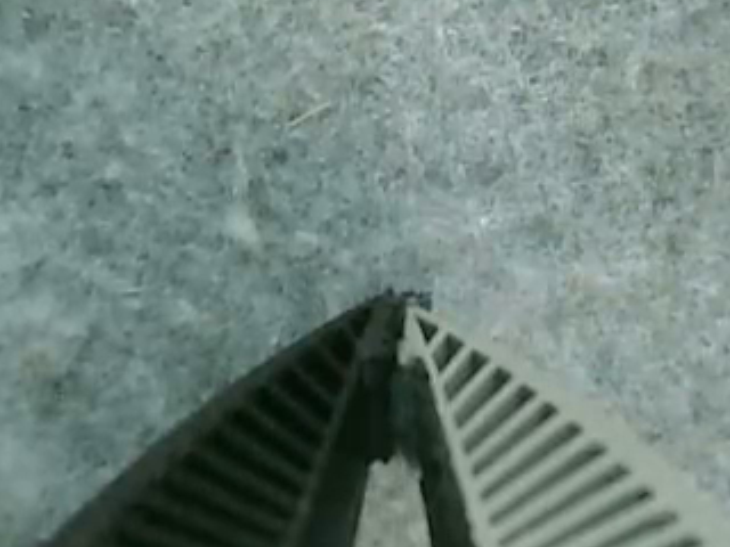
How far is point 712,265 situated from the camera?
0.13 m

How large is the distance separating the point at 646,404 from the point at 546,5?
0.06m

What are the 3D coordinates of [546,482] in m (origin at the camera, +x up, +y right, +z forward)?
(-0.018, 0.016, 0.093)

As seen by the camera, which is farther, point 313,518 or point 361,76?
point 361,76

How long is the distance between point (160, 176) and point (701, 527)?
0.278 ft

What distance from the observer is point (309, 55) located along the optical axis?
13.8 cm

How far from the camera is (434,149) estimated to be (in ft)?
0.45

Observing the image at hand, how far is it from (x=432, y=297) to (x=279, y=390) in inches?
1.31

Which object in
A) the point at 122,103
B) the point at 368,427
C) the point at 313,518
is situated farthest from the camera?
the point at 122,103

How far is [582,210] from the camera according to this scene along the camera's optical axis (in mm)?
135

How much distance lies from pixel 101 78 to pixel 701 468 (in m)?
0.10

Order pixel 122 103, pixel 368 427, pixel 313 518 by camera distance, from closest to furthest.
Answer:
1. pixel 313 518
2. pixel 368 427
3. pixel 122 103

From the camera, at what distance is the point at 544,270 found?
0.443 ft

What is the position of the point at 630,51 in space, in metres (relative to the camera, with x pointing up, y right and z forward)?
(0.030, 0.036, 0.134)

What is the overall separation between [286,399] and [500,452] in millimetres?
23

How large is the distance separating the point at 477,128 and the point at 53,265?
5.9 centimetres

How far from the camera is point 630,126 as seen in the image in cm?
13.4

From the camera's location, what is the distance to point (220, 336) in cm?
13.9

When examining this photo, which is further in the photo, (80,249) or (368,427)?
(80,249)

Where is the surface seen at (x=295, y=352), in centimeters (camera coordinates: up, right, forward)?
(-0.9, -0.8, 11.7)

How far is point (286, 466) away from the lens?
0.10 m

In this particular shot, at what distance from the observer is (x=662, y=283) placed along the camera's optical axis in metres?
0.13

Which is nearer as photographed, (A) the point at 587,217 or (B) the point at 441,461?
(B) the point at 441,461
